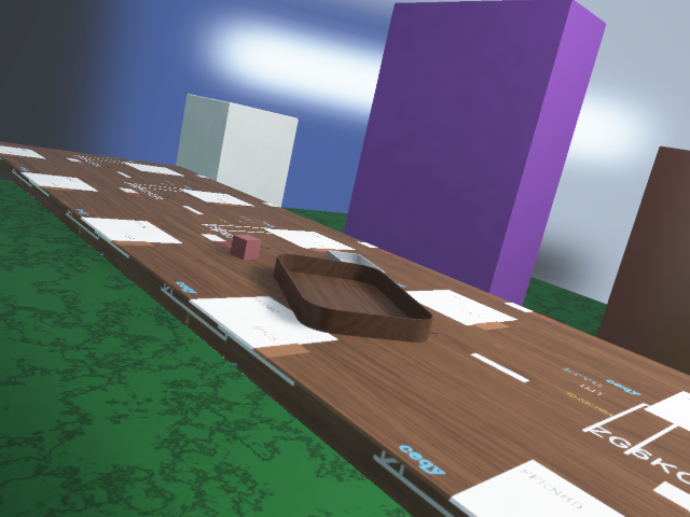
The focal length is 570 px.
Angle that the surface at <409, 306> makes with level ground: 90 degrees
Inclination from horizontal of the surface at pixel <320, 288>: 0 degrees
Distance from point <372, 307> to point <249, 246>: 20.8 cm
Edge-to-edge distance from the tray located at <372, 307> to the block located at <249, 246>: 5.6 cm
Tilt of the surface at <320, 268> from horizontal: 90 degrees
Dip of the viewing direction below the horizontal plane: 12 degrees
